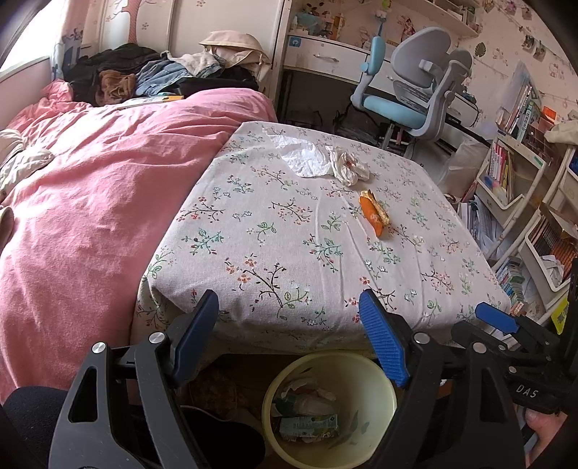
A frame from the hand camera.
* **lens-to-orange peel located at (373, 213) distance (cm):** 29
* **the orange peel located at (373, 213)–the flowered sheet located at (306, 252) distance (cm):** 12
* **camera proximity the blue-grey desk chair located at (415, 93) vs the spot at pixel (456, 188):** blue-grey desk chair located at (415, 93)
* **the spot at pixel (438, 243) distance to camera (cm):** 30
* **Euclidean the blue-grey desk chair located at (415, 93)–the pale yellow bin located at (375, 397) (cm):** 102
